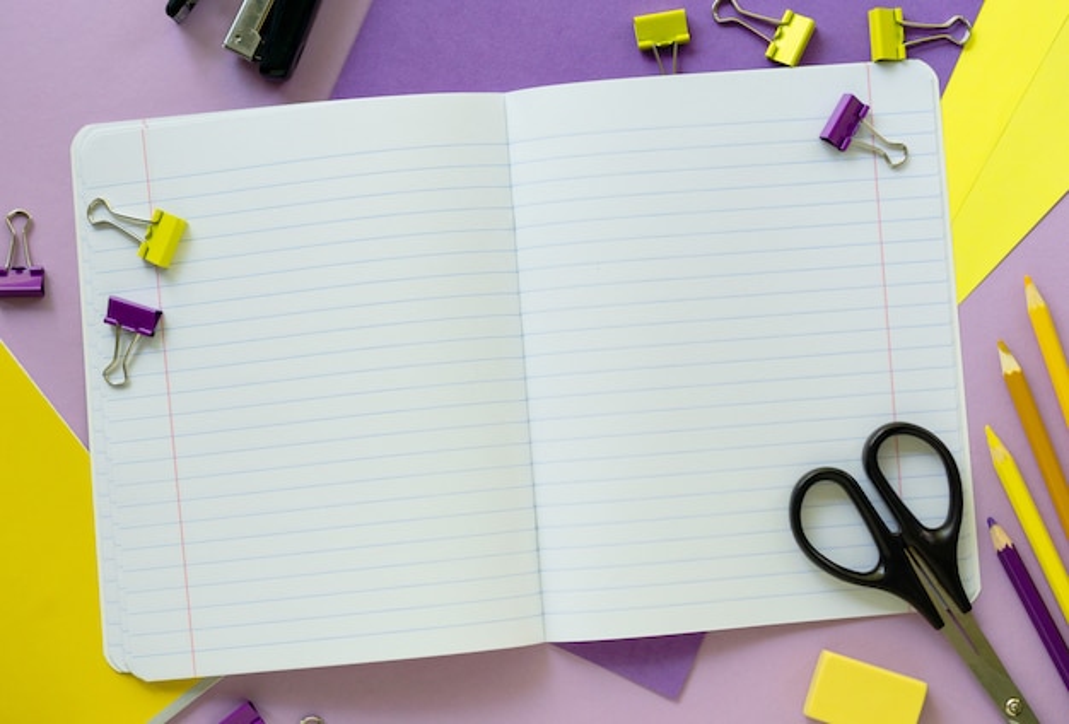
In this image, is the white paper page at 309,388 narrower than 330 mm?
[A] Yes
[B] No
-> [A] Yes
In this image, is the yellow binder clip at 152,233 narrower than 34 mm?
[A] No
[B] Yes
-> [B] Yes
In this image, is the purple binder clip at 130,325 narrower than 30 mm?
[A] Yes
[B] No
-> [A] Yes
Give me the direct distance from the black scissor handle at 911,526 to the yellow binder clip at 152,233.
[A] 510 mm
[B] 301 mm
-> [B] 301 mm
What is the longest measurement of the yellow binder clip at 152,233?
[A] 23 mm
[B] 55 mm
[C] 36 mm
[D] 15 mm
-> [C] 36 mm
